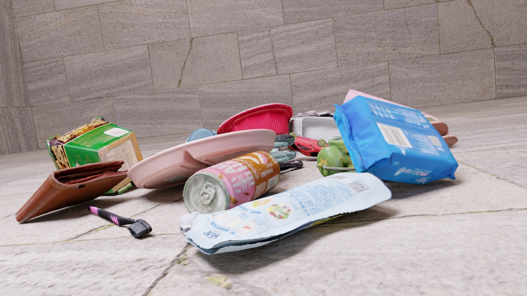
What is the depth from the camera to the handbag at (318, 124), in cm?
96.2
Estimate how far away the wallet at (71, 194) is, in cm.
53.0
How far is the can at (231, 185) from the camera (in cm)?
45.4
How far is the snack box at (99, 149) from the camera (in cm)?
65.1
